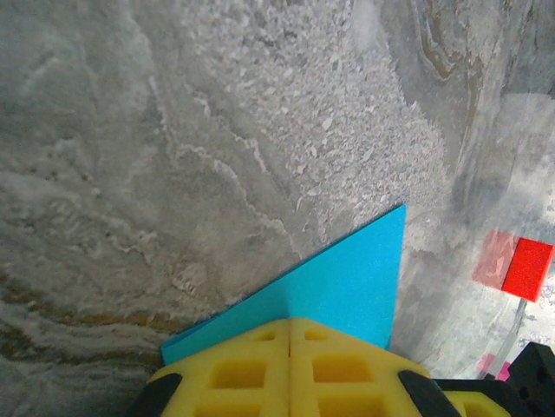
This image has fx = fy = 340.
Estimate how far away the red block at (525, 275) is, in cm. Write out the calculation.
Actual size ~ 5.9 cm
Edges: (518, 296), (538, 242)
Apparent size = sqrt((538 - 518)**2 + (296 - 242)**2) = 58 px
Distance = focal length * actual size / apparent size = 340 * 5.9 / 58 = 34.6 cm
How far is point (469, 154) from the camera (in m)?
0.170
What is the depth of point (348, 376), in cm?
7.2
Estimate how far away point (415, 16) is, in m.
0.102
